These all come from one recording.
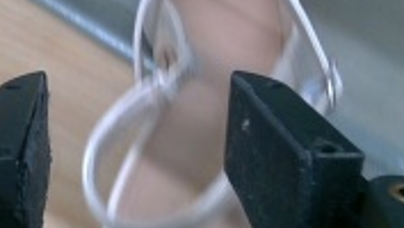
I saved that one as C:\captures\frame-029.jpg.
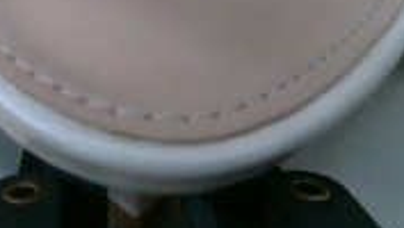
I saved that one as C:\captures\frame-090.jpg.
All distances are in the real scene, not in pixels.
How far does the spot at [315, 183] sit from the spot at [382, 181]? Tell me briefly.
About 2.2 inches apart.
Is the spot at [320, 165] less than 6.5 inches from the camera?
Yes.
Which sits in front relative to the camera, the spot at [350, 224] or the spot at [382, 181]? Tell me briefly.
That's the spot at [350, 224].
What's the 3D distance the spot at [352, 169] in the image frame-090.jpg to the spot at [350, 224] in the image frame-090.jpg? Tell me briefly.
2.4 inches or so.
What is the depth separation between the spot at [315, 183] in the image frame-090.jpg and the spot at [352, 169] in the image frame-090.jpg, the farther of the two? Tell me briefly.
2.0 inches more distance.
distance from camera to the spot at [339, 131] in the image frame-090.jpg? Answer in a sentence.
The camera is 5.2 inches from the spot at [339, 131] in the image frame-090.jpg.
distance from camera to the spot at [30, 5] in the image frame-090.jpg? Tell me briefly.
Estimated at 2.2 inches.
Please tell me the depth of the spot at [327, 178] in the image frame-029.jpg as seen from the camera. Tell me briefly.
3.1 inches.
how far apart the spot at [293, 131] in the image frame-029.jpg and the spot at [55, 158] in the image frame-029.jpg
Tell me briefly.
It comes to 6.5 inches.
